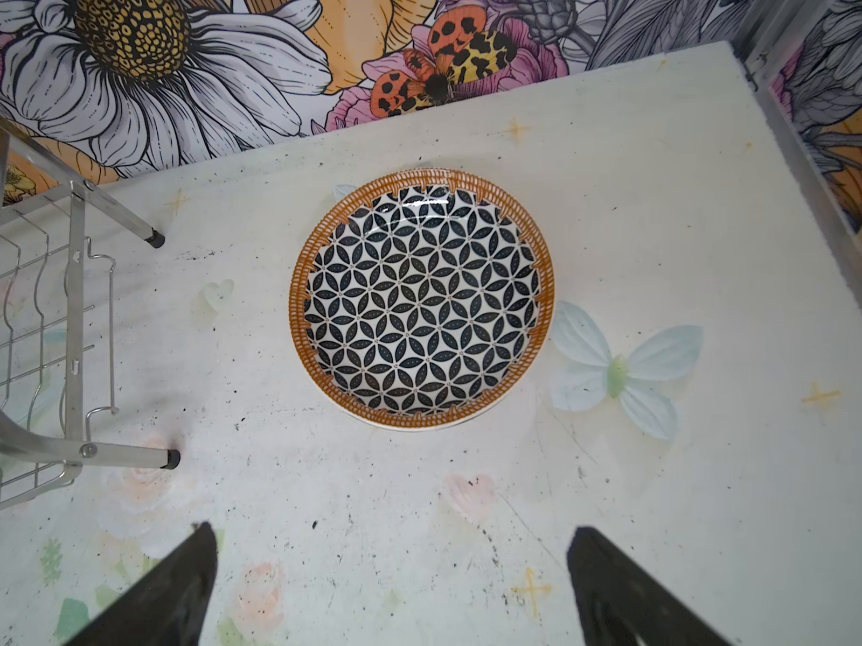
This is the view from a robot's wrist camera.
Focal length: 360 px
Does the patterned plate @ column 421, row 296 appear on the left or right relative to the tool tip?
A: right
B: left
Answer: A: right
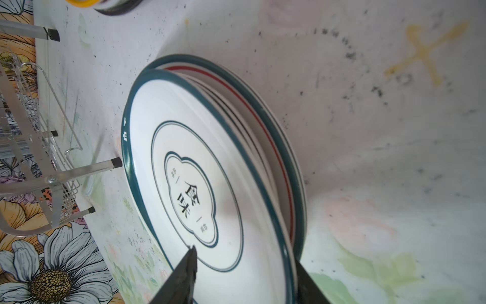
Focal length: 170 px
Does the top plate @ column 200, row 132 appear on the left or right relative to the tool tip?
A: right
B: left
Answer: B: left
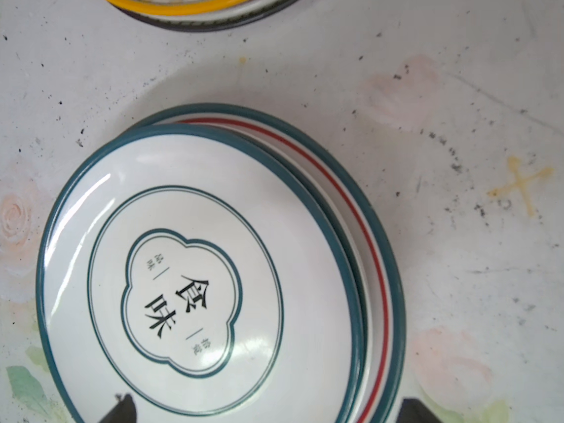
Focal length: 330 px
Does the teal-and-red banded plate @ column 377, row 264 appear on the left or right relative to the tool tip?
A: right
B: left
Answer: A: right
